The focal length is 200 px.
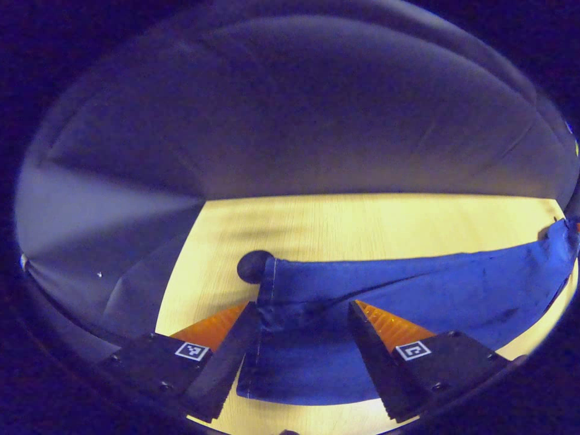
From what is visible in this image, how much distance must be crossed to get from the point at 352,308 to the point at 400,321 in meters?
0.045

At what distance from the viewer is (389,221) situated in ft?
0.902

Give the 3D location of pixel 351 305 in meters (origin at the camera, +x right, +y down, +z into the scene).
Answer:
(0.050, 0.083, 0.139)

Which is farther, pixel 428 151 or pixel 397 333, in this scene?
pixel 428 151

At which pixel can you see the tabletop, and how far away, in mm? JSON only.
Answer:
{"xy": [370, 223], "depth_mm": 277}

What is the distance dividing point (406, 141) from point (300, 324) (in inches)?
10.43

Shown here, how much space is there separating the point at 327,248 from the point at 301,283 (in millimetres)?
68

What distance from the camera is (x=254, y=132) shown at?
174mm

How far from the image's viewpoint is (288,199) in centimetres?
33.4

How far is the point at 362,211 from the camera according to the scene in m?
0.296

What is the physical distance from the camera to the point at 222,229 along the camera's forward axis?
309mm

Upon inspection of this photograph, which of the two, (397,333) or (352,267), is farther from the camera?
(352,267)

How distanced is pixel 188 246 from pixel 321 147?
10.60 inches

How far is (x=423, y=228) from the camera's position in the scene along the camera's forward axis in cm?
25.5

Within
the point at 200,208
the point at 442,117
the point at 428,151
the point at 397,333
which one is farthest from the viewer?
the point at 200,208

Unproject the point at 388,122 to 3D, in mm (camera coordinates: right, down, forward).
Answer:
(93, -105, 148)

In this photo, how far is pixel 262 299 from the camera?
21.3 cm

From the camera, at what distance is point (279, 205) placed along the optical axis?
328 millimetres
